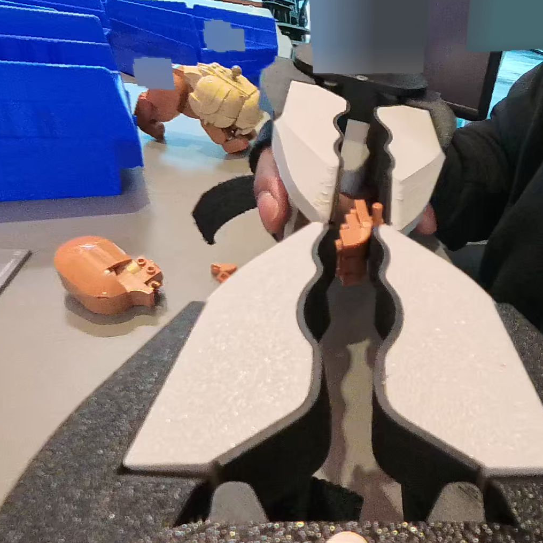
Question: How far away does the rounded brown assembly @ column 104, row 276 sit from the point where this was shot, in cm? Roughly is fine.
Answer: Its depth is about 26 cm.

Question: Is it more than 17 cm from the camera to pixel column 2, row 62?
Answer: yep

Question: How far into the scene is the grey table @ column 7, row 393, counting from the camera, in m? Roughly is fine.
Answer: It's roughly 0.23 m from the lens.

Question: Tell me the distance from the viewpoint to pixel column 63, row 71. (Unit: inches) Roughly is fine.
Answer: It's about 12 in away.

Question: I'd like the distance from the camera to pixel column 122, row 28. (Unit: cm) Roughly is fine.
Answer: 91 cm from the camera.

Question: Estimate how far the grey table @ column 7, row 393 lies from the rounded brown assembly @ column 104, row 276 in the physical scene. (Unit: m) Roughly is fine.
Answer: Looks like 0.07 m.

